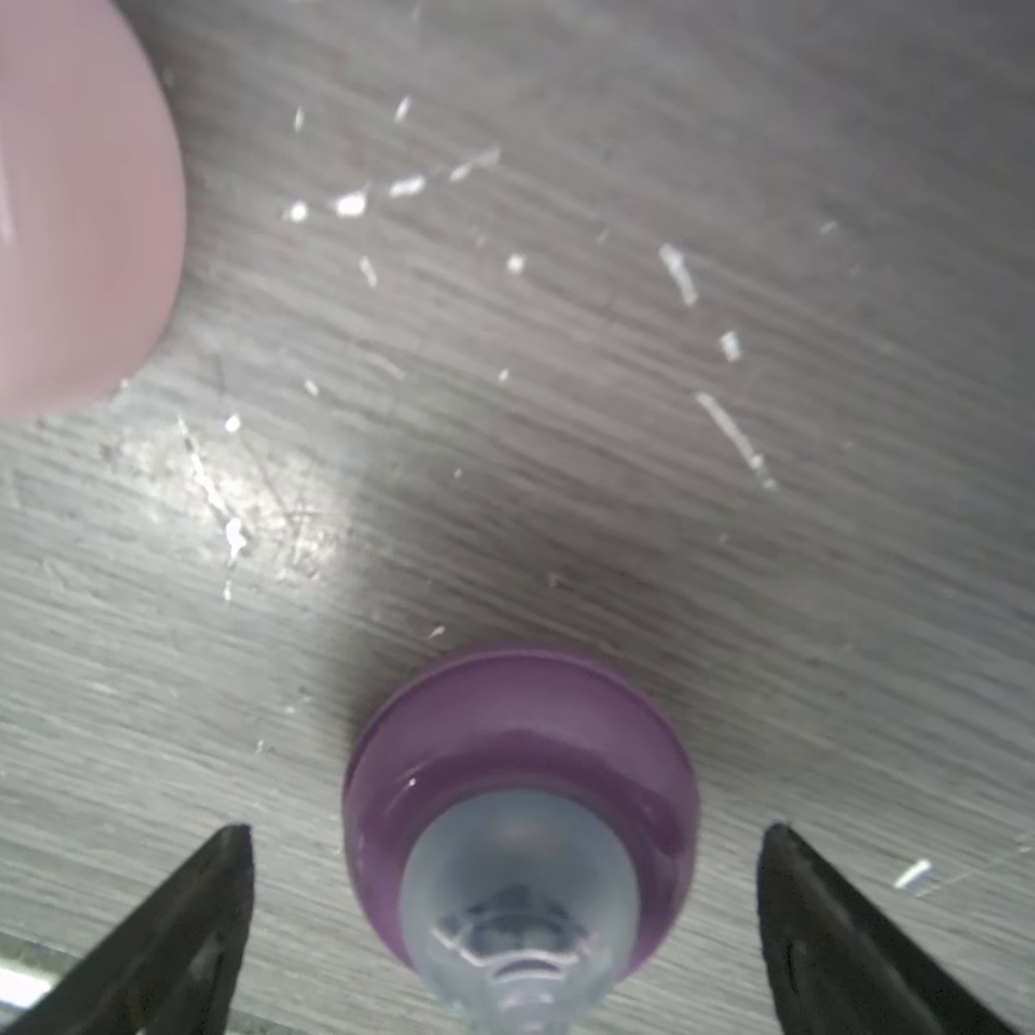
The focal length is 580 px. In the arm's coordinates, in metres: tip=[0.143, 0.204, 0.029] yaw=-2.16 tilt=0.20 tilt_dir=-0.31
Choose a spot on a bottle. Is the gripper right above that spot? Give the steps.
Bottle: pixel (518, 788)
Going straight down, the gripper lands at: (517, 853)
Gap right in the picture ≈ 0.001 m
Gap up in the picture ≈ 0.014 m
Picture right, in the arm's axes = (cos(yaw), sin(yaw)) = (cos(-2.16), sin(-2.16)) = (-0.556, -0.831)
Picture up, in the arm's axes = (-sin(yaw), cos(yaw)) = (0.831, -0.556)
Move = gap right * picture right + gap up * picture up = 0.001 * (-0.556, -0.831) + 0.014 * (0.831, -0.556) = (0.011, -0.009) m
Target = tip + move = (0.143, 0.204) + (0.011, -0.009) = (0.154, 0.195) m
Distance to move = sqrt(0.011^2 + (-0.009)^2) = 0.014 m
Lined up (within 0.02 m)? 0.014 < 0.02, so yes
